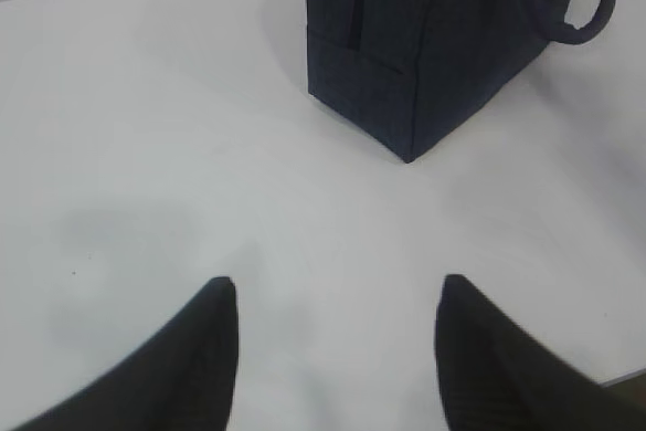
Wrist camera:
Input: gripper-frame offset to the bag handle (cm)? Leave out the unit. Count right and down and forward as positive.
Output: [13.8, -3.3, 25.5]
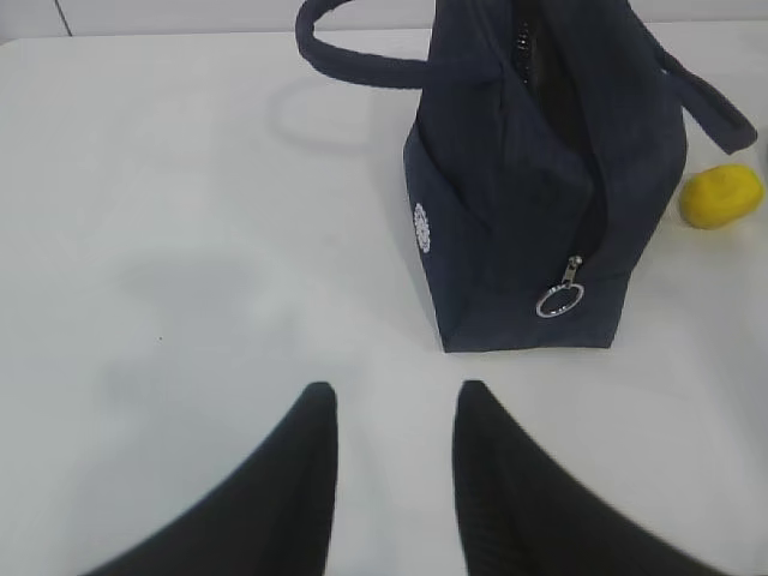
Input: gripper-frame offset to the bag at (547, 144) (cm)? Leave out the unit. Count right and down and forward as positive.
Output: [8.3, -2.2, 21.5]
